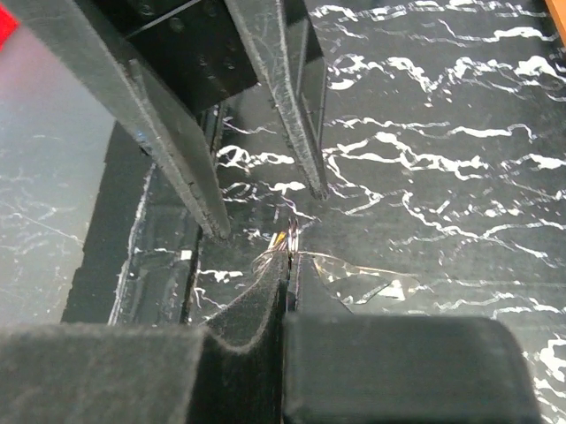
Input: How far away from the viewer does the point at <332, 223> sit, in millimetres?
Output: 377
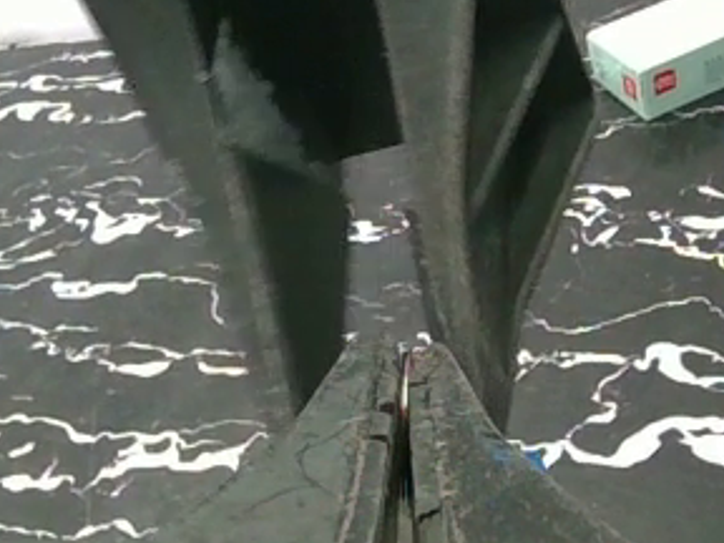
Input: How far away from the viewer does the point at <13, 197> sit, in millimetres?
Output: 684
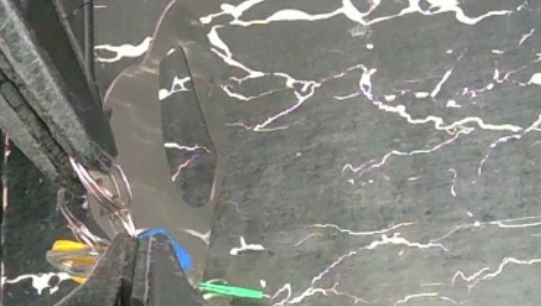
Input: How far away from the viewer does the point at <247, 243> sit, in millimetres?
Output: 314
